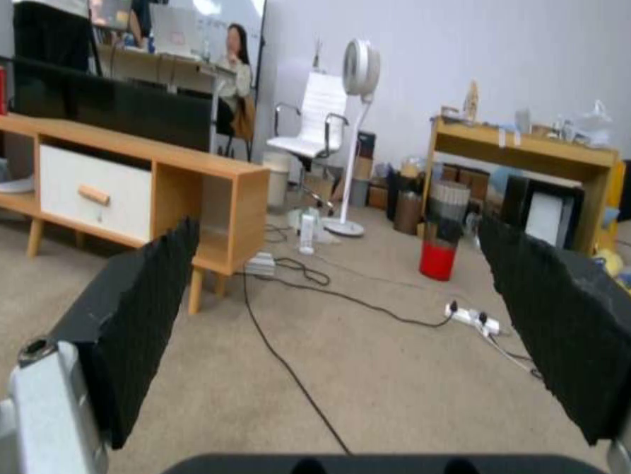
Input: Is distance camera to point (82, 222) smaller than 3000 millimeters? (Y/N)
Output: Y
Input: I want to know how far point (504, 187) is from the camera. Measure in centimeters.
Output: 328.3 centimeters
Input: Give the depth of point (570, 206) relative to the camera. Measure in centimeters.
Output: 263.6 centimeters
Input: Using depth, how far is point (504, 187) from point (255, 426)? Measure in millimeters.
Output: 3253 millimeters
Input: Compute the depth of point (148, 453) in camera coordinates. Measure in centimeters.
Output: 65.6 centimeters
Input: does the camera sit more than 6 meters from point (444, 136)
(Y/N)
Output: N
